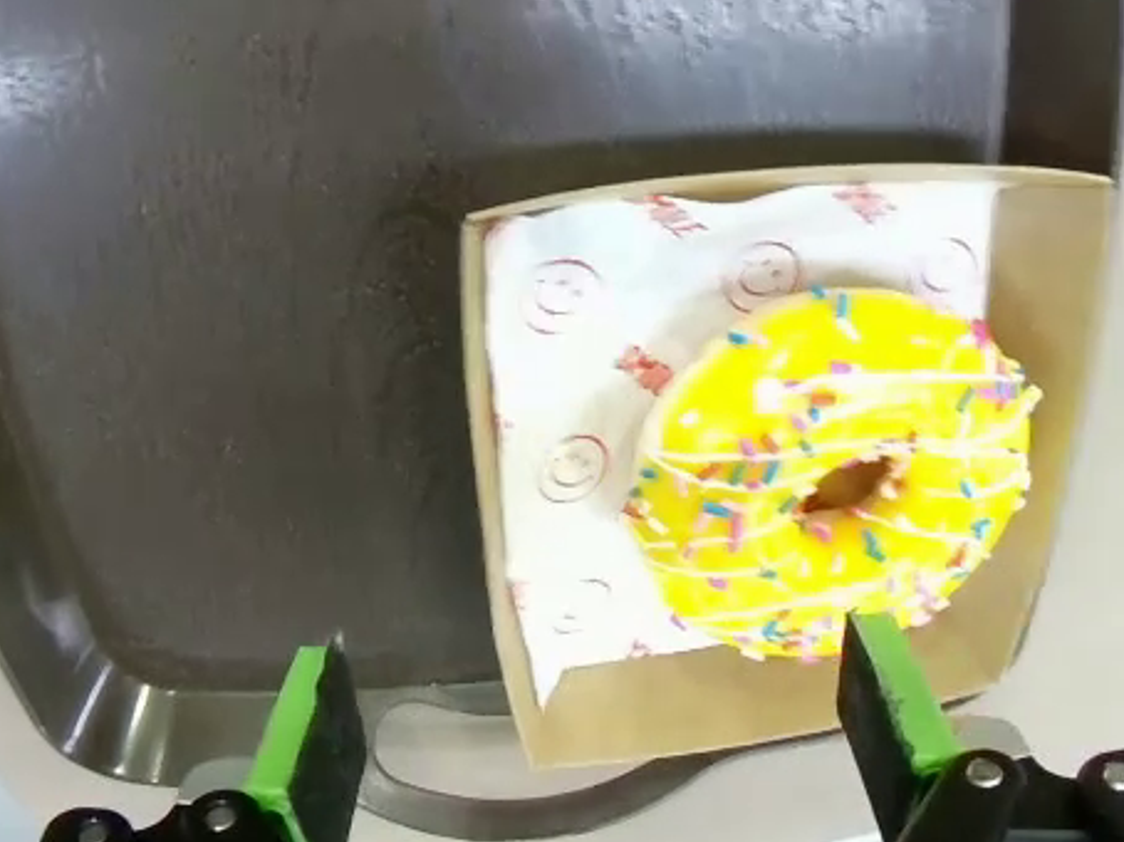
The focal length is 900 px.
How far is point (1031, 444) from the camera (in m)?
0.20
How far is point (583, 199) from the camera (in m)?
0.17
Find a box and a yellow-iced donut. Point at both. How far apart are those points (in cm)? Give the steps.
Box: pixel (630, 709), depth ~ 22.2 cm
Yellow-iced donut: pixel (835, 466), depth ~ 18.4 cm
Gap in the image plane ~ 8.0 cm
Depth gap = 22.2 - 18.4 = 3.8 cm
Straight-line distance = sqrt(gap in the image plane**2 + depth gap**2) = sqrt(8.0**2 + 3.8**2) = 8.9 cm
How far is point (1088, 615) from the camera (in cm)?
27.5
